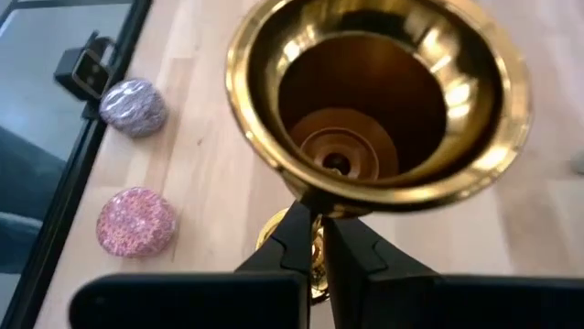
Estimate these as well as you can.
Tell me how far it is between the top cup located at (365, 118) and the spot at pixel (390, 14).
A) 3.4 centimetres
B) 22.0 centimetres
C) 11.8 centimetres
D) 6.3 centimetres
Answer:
A) 3.4 centimetres
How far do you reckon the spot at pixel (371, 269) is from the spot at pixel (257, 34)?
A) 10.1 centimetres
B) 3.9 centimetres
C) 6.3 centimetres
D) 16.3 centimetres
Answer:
C) 6.3 centimetres
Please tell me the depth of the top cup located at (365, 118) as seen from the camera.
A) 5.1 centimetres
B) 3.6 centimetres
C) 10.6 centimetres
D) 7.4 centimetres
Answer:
C) 10.6 centimetres
